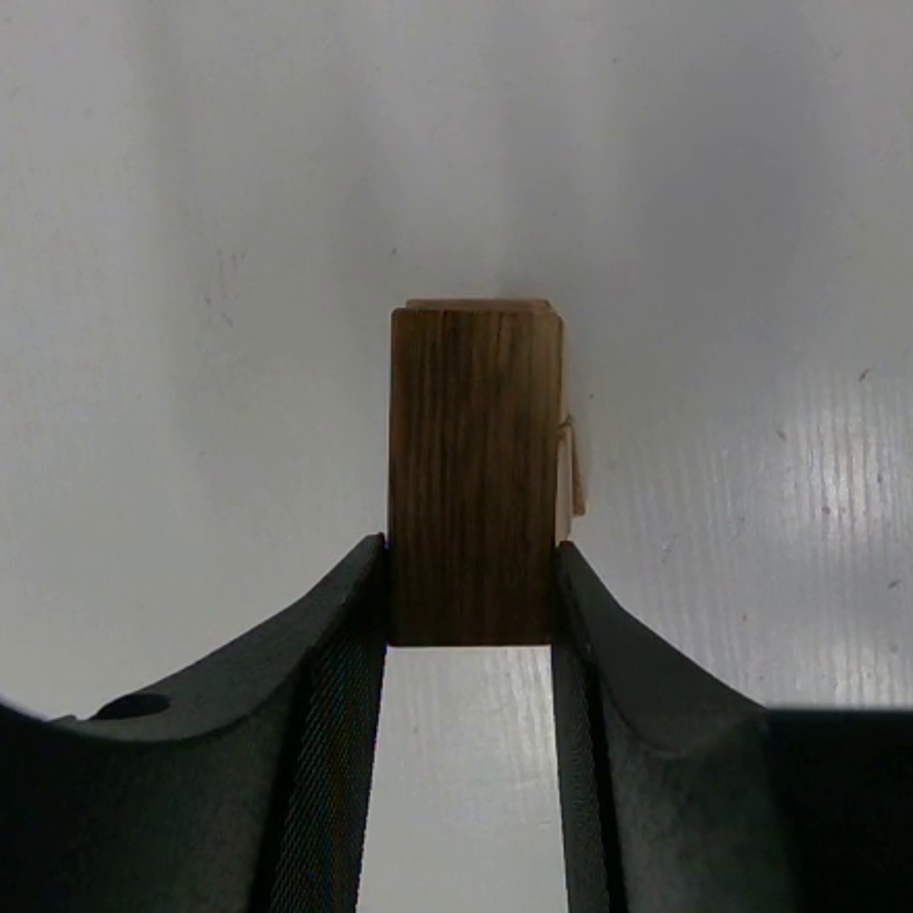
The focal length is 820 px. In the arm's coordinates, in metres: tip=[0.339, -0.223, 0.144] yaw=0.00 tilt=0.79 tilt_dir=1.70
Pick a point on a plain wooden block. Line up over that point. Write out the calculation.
Plain wooden block: at (475, 364)
Going straight down, the gripper lands at: (469, 559)
Gap right in the picture ~ 0.001 m
Gap up in the picture ~ 0.035 m
Picture right, in the arm's axes = (cos(yaw), sin(yaw)) = (cos(0.00), sin(0.00)) = (1.000, 0.000)
Picture up, in the arm's axes = (-sin(yaw), cos(yaw)) = (0.000, 1.000)
Move = gap right * picture right + gap up * picture up = 0.001 * (1.000, 0.000) + 0.035 * (0.000, 1.000) = (0.001, 0.035) m
Target = tip + move = (0.339, -0.223) + (0.001, 0.035) = (0.340, -0.188) m
Distance to move = sqrt(0.001**2 + 0.035**2) = 0.035 m
Lined up before the move (within 0.02 m)? 0.035 >= 0.02, so no
